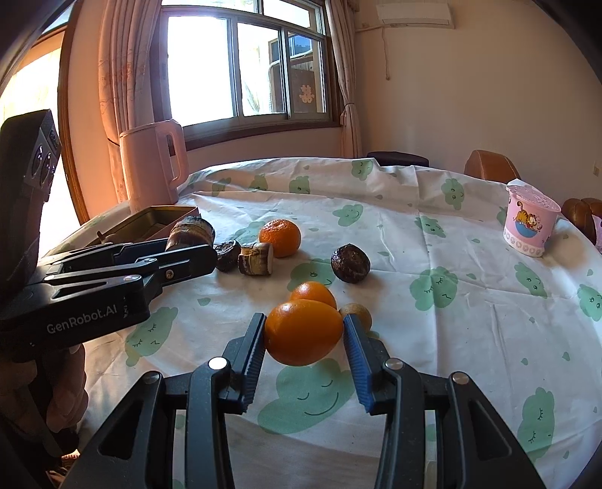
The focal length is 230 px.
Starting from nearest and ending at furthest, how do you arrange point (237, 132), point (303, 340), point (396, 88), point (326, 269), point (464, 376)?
point (464, 376) < point (303, 340) < point (326, 269) < point (237, 132) < point (396, 88)

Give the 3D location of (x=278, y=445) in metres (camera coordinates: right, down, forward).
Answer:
(-0.013, 0.102, 0.095)

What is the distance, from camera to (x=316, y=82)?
181.3 cm

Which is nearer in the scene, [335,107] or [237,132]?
[237,132]

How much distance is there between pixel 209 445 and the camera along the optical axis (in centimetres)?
4.0

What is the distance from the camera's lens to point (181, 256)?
12.0 centimetres

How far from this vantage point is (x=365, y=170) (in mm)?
399

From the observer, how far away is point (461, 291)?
18.2 centimetres

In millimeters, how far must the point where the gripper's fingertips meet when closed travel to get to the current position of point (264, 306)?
73

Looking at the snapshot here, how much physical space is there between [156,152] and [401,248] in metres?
0.53

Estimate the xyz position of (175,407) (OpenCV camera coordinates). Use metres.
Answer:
(-0.046, 0.053, 0.061)

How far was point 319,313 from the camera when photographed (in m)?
0.10

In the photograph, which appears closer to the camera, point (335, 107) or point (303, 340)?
point (303, 340)

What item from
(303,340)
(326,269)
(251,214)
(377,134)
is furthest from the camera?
(377,134)

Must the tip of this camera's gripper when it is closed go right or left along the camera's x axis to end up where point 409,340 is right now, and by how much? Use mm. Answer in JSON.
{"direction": "right", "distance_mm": 76}

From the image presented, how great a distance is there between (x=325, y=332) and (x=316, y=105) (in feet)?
7.93

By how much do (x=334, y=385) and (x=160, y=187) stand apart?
21.18 inches

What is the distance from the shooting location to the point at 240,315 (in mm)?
185

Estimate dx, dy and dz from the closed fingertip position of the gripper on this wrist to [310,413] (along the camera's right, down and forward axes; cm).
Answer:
(0.3, 5.3, -1.7)

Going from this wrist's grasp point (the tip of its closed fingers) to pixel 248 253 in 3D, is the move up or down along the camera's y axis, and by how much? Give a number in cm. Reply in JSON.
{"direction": "up", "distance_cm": 4.2}

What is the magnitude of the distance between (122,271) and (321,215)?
29.5cm

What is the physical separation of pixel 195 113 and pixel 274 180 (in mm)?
1187

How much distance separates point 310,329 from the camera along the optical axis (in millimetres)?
99

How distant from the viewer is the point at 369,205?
1.176 ft

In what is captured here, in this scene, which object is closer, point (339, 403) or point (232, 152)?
point (339, 403)

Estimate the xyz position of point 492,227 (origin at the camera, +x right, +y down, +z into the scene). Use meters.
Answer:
(0.317, -0.054, 0.288)

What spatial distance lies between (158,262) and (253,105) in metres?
1.77
